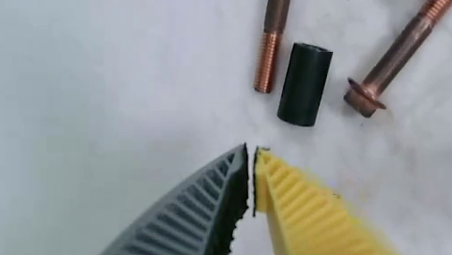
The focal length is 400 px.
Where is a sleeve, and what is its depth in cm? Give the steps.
Pixel: (305, 84)
Opposite edges: (294, 124), (314, 44)
Size in the image = √((314 − 294)² + (124 − 44)²) = 82 px
Real size ≈ 3.5 cm
Depth = focal length × real size / size in the image = 400 × 3.5 / 82 = 17.1 cm
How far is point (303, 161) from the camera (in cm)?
19.1
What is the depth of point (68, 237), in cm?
21.7
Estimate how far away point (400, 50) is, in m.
0.17
